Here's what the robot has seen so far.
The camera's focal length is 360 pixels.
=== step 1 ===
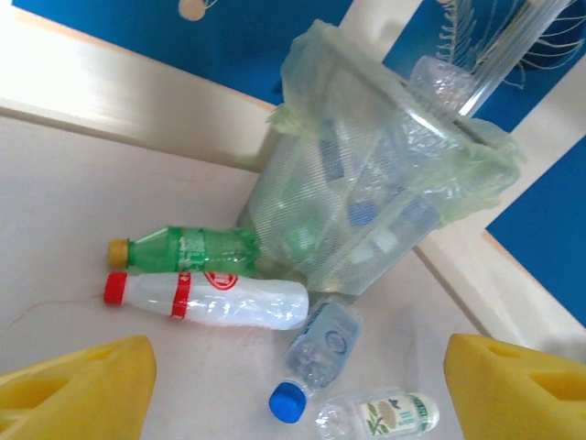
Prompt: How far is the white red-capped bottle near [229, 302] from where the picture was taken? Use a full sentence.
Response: Relative to the camera, the white red-capped bottle near [229, 302] sits at a depth of 14.0 inches.

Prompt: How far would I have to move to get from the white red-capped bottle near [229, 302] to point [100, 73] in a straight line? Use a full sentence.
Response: The white red-capped bottle near [229, 302] and point [100, 73] are 15.1 inches apart.

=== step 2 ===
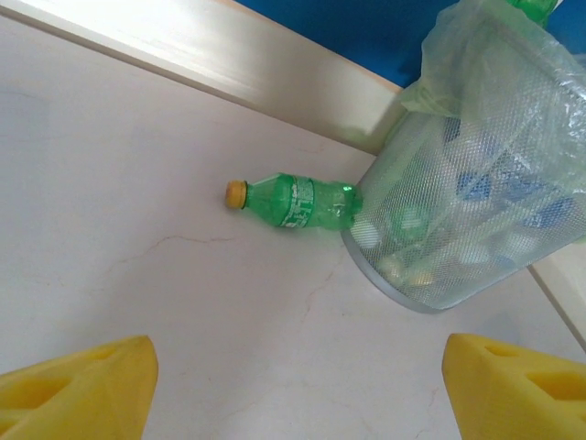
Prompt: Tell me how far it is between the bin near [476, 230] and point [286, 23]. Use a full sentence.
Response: From the bin near [476, 230] to point [286, 23] it is 15.5 inches.

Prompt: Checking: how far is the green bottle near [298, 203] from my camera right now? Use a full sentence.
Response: The image puts the green bottle near [298, 203] at a depth of 15.7 inches.

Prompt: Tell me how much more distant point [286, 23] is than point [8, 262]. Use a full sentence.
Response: Behind point [8, 262], at a greater camera distance, sits point [286, 23], by 10.5 inches.

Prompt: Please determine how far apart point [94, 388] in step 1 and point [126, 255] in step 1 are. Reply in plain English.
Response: Straight-line distance, point [94, 388] in step 1 to point [126, 255] in step 1: 12.5 inches.

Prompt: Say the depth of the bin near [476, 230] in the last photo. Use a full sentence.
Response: The bin near [476, 230] in the last photo has a depth from the camera of 14.2 inches.

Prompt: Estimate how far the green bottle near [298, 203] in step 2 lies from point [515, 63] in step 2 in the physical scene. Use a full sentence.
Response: The direct distance between point [515, 63] in step 2 and the green bottle near [298, 203] in step 2 works out to 9.2 inches.

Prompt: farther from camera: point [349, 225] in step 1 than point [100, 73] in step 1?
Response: No.

